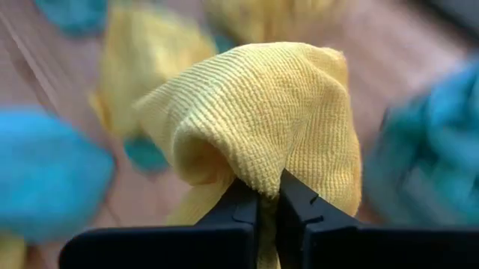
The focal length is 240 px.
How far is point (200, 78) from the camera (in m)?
0.097
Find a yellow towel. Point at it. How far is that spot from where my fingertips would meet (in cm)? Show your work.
Where the fingertips would meet: pixel (266, 177), depth ≈ 10.9 cm
Yellow towel: pixel (258, 119), depth ≈ 8.8 cm
Forward = object depth - fingertip depth = 8.8 - 10.9 = -2.1 cm
Right of the fingertips ≈ -0.5 cm
Down from the fingertips ≈ -2.4 cm
Distance = sqrt(forward^2 + right^2 + down^2) = sqrt((-2.1)^2 + (-0.5)^2 + (-2.4)^2) = 3.2 cm
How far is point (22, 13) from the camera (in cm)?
35.2
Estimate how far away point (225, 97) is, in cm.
8.6
